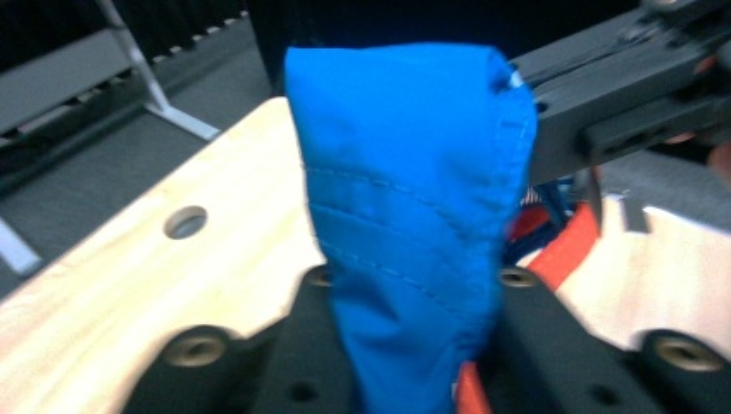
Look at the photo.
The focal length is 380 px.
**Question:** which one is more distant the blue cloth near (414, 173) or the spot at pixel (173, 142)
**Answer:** The spot at pixel (173, 142).

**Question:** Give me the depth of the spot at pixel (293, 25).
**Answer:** 140.2 centimeters.

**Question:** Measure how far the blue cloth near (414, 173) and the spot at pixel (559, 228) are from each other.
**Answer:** 6.1 centimeters.

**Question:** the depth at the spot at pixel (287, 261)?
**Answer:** 37.9 centimeters.

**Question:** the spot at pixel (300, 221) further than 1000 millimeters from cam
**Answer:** No.

